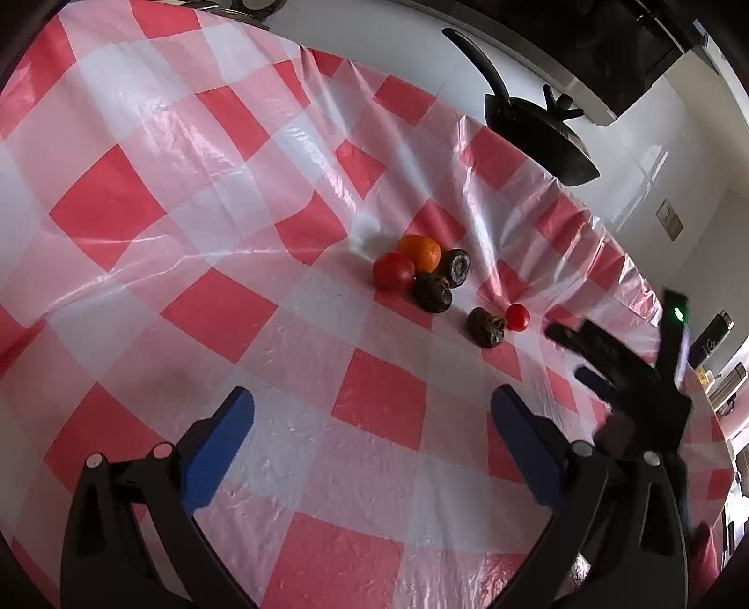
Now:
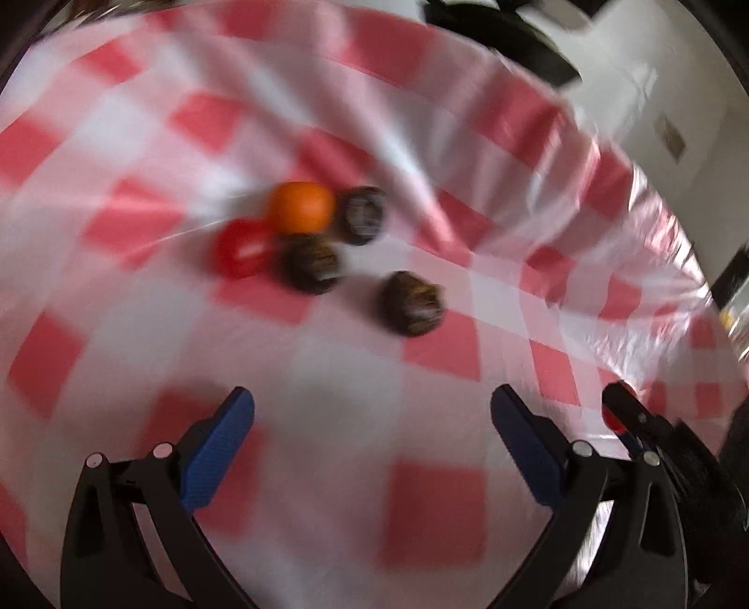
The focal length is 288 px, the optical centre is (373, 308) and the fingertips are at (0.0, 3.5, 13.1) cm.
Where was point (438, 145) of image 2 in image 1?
[507, 231]
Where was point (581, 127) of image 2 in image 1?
[595, 229]
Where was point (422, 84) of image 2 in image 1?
[508, 189]
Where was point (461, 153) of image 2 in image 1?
[519, 238]
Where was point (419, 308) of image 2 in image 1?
[496, 329]
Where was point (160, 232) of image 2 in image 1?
[329, 243]
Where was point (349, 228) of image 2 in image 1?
[450, 275]
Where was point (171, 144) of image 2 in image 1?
[337, 177]
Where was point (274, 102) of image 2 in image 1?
[410, 173]
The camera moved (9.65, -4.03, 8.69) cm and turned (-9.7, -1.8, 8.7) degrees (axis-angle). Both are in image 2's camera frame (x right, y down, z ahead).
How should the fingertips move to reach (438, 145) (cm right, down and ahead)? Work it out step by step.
Same point in image 1: (507, 231)
Lens distortion: too large to triangulate
Depth by eye: about 18.2 cm
Right of the camera: about 4.8 cm
Down from the camera: about -11.8 cm
Offset = (right, down, depth) - fingertips = (4.8, -11.8, 18.2) - (0.0, 3.5, 13.1) = (4.8, -15.3, 5.1) cm
Would the fingertips close on that exact spot? no
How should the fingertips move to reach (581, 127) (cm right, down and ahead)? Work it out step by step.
Same point in image 1: (595, 229)
Lens distortion: too large to triangulate
Depth by eye: about 13.6 cm
Right of the camera: about 15.2 cm
Down from the camera: about -13.1 cm
Offset = (right, down, depth) - fingertips = (15.2, -13.1, 13.6) - (0.0, 3.5, 13.1) = (15.2, -16.6, 0.5) cm
Would the fingertips close on that exact spot? no
